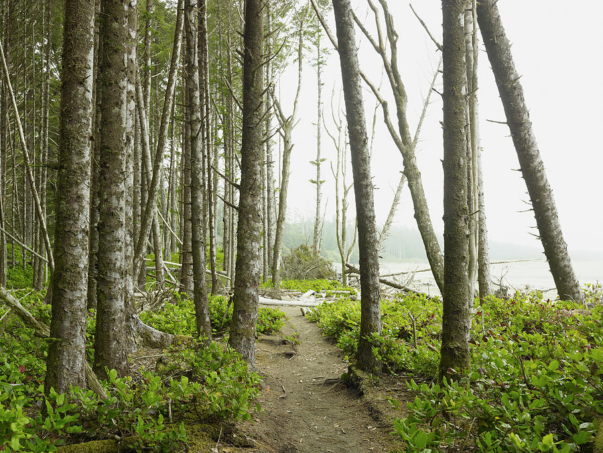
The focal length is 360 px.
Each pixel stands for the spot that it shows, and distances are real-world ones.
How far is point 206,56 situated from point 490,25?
13.6 ft

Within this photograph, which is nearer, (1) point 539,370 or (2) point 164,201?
(1) point 539,370

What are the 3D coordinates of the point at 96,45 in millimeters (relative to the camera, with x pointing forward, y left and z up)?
(5168, 2919, 2571)

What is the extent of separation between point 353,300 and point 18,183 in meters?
17.4

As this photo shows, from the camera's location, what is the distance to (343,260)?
11930 millimetres

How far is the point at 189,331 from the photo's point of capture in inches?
230

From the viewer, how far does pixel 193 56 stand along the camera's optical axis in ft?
15.5

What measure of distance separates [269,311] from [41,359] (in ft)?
14.8

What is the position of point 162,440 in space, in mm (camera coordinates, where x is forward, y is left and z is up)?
(2305, 881, -1355)

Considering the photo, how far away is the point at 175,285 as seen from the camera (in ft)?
27.2

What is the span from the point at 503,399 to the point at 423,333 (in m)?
2.82

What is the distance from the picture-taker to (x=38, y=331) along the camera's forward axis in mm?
2551

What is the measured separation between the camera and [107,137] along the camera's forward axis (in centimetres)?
325

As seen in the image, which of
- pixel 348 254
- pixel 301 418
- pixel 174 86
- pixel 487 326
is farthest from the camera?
pixel 348 254

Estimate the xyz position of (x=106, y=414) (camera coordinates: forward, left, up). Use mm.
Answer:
(2391, 1284, -1233)

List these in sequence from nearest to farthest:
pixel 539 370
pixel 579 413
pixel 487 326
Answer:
pixel 579 413
pixel 539 370
pixel 487 326

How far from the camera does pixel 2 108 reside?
8.46 m

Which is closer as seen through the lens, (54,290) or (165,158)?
(54,290)

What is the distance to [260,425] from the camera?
3311 mm

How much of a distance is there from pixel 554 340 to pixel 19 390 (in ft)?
14.0

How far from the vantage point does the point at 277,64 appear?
13656 mm

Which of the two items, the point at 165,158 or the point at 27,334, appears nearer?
the point at 27,334

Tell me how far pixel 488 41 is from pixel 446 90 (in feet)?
9.85
